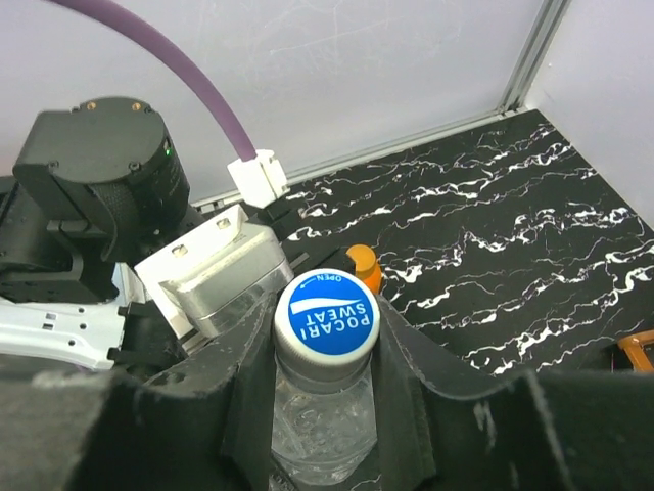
(1) Would the short orange plastic bottle at (366, 266) lead if the short orange plastic bottle at (366, 266) and the cap at (328, 312) got reeled in toward the camera together? Format: JSON
Solution: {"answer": "no"}
(2) If the camera's view of one object were obstructed by the other after lining them up, which would be getting obstructed, the short orange plastic bottle at (366, 266) or the cap at (328, 312)? Format: JSON
Solution: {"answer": "the short orange plastic bottle"}
